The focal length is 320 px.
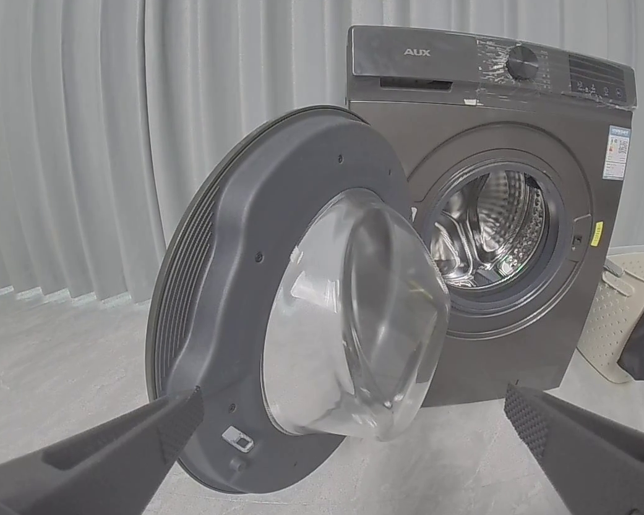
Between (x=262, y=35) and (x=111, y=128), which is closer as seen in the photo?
(x=262, y=35)

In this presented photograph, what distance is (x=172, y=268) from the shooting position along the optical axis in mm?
213

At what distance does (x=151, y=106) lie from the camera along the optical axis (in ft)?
3.03

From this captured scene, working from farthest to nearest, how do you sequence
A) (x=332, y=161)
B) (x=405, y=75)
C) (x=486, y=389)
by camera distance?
(x=486, y=389) → (x=405, y=75) → (x=332, y=161)

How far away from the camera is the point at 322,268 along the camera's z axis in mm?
271

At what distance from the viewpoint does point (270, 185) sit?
230 mm

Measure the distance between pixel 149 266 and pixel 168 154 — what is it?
1.504 feet

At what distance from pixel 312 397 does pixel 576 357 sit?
104.3cm

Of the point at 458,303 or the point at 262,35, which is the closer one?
the point at 458,303

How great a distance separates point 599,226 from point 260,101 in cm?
100.2

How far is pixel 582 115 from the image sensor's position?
45.6 cm

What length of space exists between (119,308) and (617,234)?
7.392ft

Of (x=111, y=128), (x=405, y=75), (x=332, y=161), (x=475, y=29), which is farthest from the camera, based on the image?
(x=111, y=128)

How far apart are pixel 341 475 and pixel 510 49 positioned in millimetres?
893

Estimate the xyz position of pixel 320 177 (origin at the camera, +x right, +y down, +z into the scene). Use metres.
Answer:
(-0.002, -0.070, 0.278)

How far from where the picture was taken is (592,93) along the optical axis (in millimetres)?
431

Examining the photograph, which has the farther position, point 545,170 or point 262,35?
point 262,35

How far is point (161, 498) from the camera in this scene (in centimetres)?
56.5

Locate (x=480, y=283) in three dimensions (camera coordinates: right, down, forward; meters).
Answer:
(0.377, 0.067, 0.716)

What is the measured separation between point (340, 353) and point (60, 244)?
1443 mm

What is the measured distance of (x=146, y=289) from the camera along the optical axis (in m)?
1.24

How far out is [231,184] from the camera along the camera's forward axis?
0.22m

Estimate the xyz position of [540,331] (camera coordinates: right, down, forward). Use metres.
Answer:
(0.512, 0.184, 0.657)
